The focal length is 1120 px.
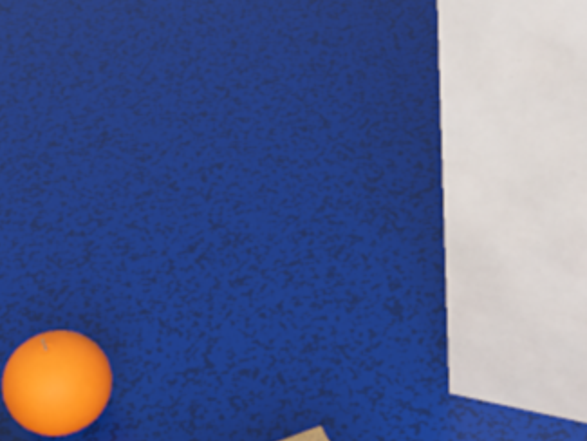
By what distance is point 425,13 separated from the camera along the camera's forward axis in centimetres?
137.9

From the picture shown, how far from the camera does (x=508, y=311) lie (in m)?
0.82

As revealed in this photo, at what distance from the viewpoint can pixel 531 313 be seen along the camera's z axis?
815 millimetres

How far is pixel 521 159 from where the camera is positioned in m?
0.73

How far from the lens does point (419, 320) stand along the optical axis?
38.32 inches

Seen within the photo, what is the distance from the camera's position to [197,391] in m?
0.94

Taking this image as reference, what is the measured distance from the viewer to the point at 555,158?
0.72 metres
